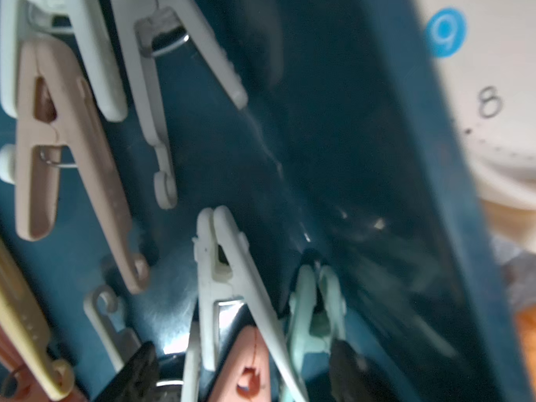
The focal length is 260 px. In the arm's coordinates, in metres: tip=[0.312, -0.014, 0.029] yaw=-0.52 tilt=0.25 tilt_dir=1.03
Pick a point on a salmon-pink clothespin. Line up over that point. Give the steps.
Salmon-pink clothespin: at (243, 384)
Where the gripper would land: (239, 349)
Offset right in the image ≈ 0.002 m
Offset up in the image ≈ -0.014 m
Image right, in the arm's axes = (cos(yaw), sin(yaw)) = (cos(-0.52), sin(-0.52)) = (0.868, -0.497)
Image up, in the arm's axes = (-sin(yaw), cos(yaw)) = (0.497, 0.868)
Move = offset right · image right + offset up · image up = 0.002 · (0.868, -0.497) + (-0.014) · (0.497, 0.868) = (-0.005, -0.013) m
Target = tip + move = (0.312, -0.014) + (-0.005, -0.013) = (0.307, -0.027) m
Length of the move = √((-0.005)² + (-0.013)²) = 0.014 m
Lined up before the move (within 0.02 m)? 0.014 < 0.02, so yes
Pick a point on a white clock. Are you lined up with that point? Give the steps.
White clock: at (520, 100)
Where the gripper would land: (239, 349)
Offset right in the image ≈ 0.071 m
Offset up in the image ≈ 0.081 m
Image right, in the arm's axes = (cos(yaw), sin(yaw)) = (cos(-0.52), sin(-0.52)) = (0.868, -0.497)
Image up, in the arm's axes = (-sin(yaw), cos(yaw)) = (0.497, 0.868)
Move = offset right · image right + offset up · image up = 0.071 · (0.868, -0.497) + 0.081 · (0.497, 0.868) = (0.102, 0.035) m
Target = tip + move = (0.312, -0.014) + (0.102, 0.035) = (0.414, 0.021) m
Length of the move = √(0.102² + 0.035²) = 0.108 m
Lined up (within 0.02 m)? 0.108 ≥ 0.02, so no
